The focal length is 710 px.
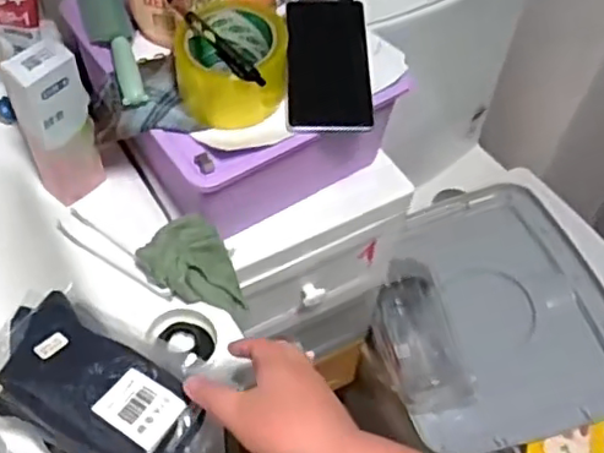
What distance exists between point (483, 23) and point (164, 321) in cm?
78.3

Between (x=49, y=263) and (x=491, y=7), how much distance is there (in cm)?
78.2

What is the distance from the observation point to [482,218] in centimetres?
114.6

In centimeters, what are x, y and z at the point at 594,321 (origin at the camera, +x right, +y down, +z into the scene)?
(35.7, 12.1, 96.7)

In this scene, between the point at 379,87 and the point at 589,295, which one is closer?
the point at 379,87

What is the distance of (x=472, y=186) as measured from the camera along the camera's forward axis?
4.353ft

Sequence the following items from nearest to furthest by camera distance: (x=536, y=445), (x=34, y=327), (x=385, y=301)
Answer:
1. (x=34, y=327)
2. (x=536, y=445)
3. (x=385, y=301)

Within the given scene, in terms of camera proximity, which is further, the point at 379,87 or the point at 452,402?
the point at 452,402

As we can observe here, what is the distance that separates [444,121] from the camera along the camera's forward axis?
131.5 centimetres

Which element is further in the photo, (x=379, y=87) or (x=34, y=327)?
(x=379, y=87)

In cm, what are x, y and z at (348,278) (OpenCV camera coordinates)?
(5.0, 6.1, 84.4)

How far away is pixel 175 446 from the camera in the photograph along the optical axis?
0.50 m

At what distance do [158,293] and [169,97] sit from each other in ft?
0.61

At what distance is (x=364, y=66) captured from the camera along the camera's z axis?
0.69 m

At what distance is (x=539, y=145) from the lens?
1.28 metres

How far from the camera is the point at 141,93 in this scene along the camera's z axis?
64.4cm

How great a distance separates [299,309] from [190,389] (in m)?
0.38

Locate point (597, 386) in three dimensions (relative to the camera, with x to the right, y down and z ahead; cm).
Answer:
(35.6, 20.0, 95.1)

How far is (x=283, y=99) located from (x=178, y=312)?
21.7 centimetres

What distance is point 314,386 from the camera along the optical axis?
1.512 feet

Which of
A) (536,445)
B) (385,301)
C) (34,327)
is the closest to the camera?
(34,327)

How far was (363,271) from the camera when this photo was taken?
0.86 m

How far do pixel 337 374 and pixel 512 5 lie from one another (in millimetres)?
599
